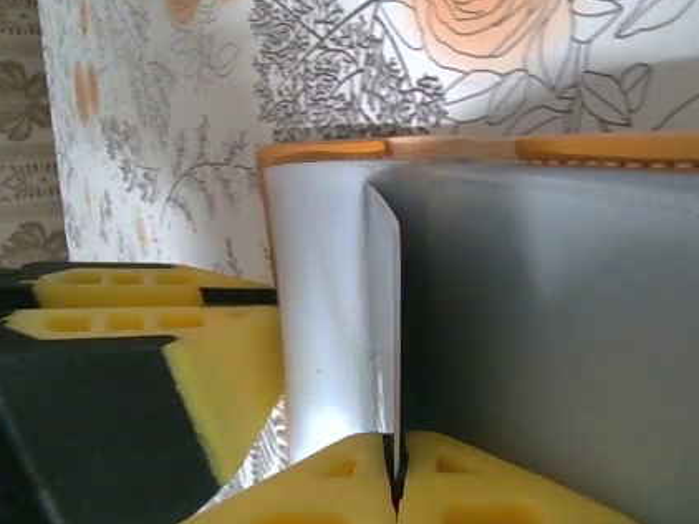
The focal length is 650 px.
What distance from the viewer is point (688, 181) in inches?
2.49

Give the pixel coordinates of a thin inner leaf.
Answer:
[393, 354]

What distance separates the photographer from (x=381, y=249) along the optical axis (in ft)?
0.342

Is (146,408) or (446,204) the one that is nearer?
(446,204)

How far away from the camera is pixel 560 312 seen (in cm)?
7.4

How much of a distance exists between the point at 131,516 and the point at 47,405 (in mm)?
30

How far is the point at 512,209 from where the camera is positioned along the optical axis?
3.13 inches

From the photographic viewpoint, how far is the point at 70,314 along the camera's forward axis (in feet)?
0.481

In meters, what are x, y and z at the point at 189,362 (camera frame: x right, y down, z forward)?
(-0.032, 0.020, 0.136)

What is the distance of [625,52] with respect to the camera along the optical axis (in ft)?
0.253

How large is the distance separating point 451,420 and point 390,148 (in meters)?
0.054

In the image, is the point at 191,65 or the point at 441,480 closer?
the point at 441,480

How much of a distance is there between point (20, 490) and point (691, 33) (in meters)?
0.142

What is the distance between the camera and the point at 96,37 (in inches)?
13.21

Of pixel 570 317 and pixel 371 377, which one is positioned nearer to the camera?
pixel 570 317

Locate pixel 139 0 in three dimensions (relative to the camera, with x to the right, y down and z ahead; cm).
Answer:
(-8.4, -10.4, 25.6)

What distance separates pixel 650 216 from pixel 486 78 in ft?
0.143

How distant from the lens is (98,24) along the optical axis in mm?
327
